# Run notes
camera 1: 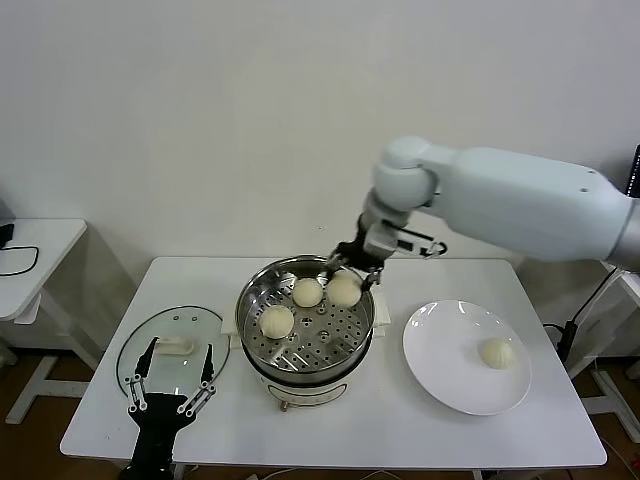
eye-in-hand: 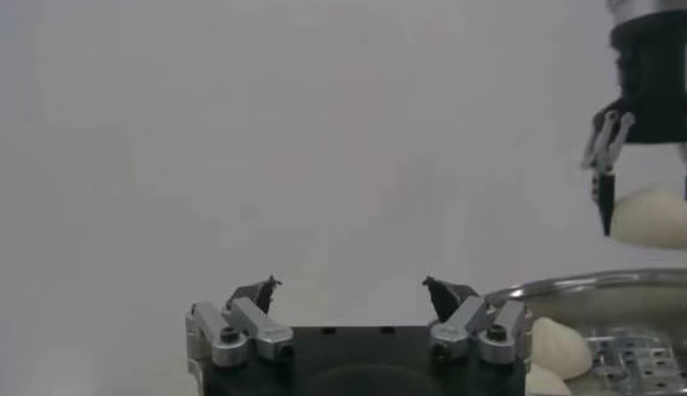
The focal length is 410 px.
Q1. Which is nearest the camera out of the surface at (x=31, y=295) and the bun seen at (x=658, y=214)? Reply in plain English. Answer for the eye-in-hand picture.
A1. The bun seen at (x=658, y=214) sits closer.

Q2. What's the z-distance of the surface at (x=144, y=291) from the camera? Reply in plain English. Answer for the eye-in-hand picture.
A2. I'd say 692 mm.

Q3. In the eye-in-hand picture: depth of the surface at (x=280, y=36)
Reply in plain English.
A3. About 685 mm from the camera.

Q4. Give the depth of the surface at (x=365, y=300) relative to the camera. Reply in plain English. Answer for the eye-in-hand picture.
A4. Somewhere near 698 mm.

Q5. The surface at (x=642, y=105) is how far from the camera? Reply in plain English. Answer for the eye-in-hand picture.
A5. Looks like 358 mm.

